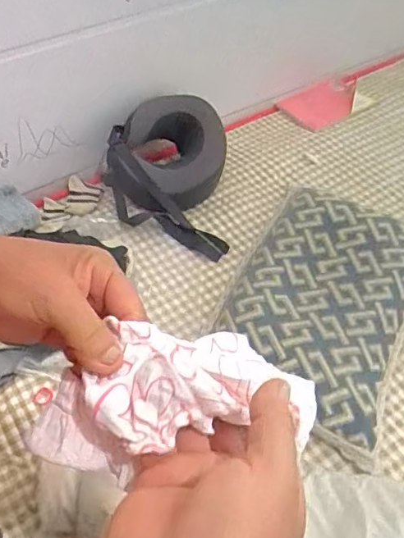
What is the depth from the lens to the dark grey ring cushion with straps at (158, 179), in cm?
99.4
